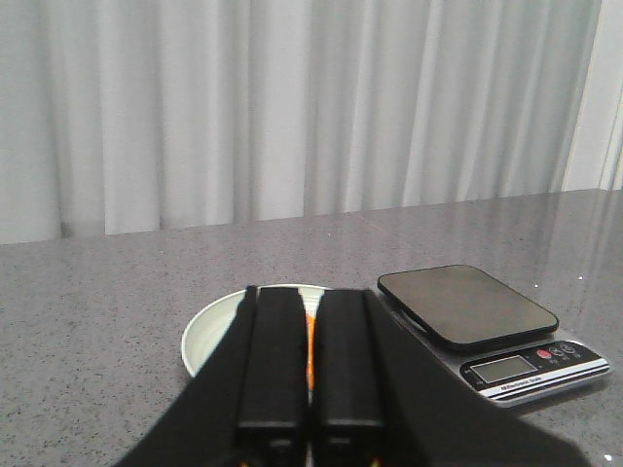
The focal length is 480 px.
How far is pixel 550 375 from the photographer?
1.294 ft

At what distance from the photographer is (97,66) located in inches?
25.88

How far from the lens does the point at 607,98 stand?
1.05 m

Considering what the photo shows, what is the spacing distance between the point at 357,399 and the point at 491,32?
3.151 feet

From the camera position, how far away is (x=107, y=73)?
0.66m

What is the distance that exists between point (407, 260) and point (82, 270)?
0.43 metres

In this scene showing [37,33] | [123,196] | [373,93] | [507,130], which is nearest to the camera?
[37,33]

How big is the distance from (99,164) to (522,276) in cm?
61.1

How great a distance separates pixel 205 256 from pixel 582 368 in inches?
17.95

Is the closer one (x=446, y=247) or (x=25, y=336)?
(x=25, y=336)

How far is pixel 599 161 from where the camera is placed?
108.7cm

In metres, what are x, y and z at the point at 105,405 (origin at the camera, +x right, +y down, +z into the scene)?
(-0.159, 0.149, 0.371)

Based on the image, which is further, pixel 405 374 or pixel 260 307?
pixel 260 307

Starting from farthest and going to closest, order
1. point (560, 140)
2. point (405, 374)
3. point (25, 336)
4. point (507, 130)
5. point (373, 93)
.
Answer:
point (560, 140), point (507, 130), point (373, 93), point (25, 336), point (405, 374)

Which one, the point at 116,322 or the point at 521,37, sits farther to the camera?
the point at 521,37

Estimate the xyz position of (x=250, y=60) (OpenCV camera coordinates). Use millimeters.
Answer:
(-96, -234, 742)

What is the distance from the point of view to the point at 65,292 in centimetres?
54.1

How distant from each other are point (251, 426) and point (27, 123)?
27.41 inches

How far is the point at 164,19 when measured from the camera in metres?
0.68

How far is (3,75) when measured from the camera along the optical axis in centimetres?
60.9

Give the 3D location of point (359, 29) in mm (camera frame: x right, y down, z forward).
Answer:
(78, -300, 790)

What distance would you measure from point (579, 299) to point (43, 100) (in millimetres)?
732

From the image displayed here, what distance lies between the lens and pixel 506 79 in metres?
0.95
